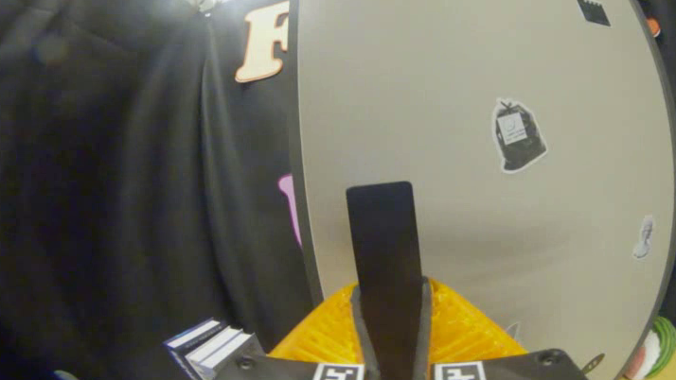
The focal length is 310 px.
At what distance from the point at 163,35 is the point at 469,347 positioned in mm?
1016

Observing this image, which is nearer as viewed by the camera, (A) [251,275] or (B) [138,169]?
(B) [138,169]

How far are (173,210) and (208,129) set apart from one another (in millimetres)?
299

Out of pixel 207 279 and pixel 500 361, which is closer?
pixel 500 361

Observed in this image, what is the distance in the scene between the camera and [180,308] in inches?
28.29

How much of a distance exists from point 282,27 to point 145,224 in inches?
29.85

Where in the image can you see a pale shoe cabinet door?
(471, 114)

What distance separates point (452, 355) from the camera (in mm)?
84

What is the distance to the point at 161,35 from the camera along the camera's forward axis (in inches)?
27.34

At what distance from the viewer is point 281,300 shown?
853mm

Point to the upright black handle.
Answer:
[383, 256]

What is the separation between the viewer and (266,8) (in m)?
0.868

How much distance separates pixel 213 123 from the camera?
88.3cm

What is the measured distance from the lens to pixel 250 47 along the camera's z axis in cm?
86.7

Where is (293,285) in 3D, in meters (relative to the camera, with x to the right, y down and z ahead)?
(-0.134, 0.312, 0.842)

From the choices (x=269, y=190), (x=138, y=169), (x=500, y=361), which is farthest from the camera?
(x=269, y=190)

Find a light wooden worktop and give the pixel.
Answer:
[669,378]

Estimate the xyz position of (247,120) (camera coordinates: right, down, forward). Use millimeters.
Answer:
(-270, -221, 859)

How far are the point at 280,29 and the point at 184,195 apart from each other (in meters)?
0.635

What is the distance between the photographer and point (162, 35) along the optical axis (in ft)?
2.292
